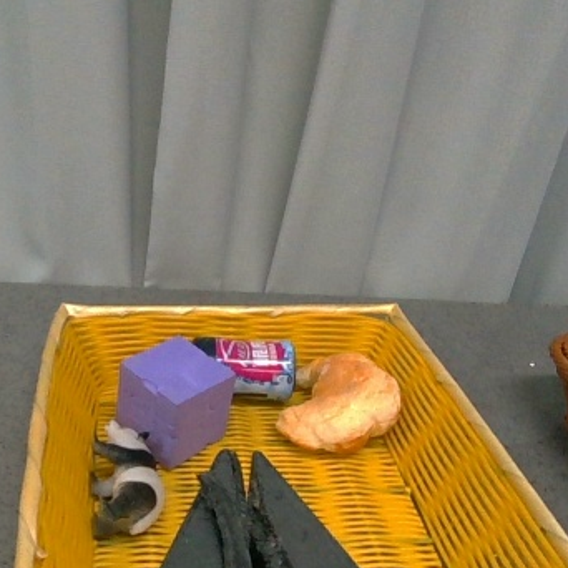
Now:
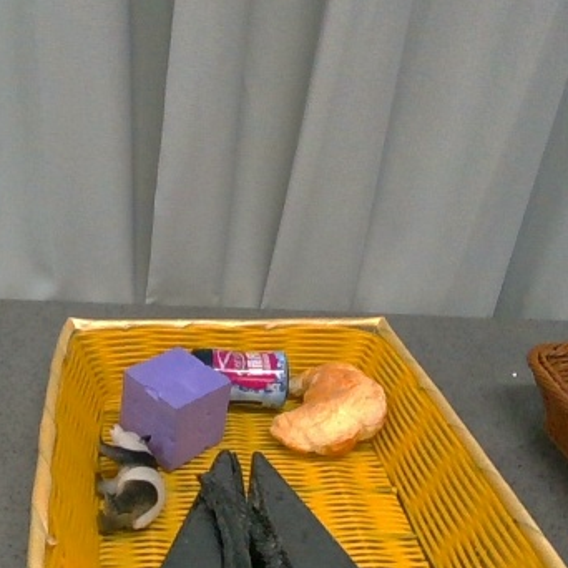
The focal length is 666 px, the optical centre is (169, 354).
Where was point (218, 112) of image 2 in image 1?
[222, 83]
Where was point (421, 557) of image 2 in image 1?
[437, 564]
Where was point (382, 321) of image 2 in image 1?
[395, 308]
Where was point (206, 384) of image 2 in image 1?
[209, 377]
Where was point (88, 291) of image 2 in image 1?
[83, 274]
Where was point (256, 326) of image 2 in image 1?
[261, 313]
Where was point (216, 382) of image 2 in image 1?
[219, 375]
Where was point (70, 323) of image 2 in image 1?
[63, 309]
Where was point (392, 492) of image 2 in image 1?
[406, 492]
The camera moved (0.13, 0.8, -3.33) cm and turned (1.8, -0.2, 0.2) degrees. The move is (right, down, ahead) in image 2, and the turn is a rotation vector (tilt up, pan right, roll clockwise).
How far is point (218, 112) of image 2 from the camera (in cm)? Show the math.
In image 1: (222, 83)
Lens distortion: small
With the camera's turn undone = (222, 83) rotated by (-1.8, 0.2, -0.2) degrees = (223, 107)
Shift in x = 223 − 218 = 5 px, too small to triangulate
Depth by eye ≈ 59.2 cm
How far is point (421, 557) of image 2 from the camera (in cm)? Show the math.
In image 1: (437, 564)
Lens distortion: small
With the camera's turn undone = (437, 564) rotated by (-1.8, 0.2, -0.2) degrees = (443, 587)
Shift in y = 587 − 557 = 30 px
Pixels from centre = 587 − 354 = 233 px
Depth = (focal length × move down − pixels from centre × move ahead) ÷ shift = (666 × 0.8 − 233 × (-3.33)) ÷ 30 = (532.8 − (-775.89)) ÷ 30 = 1308.69 ÷ 30 = 43.6 cm
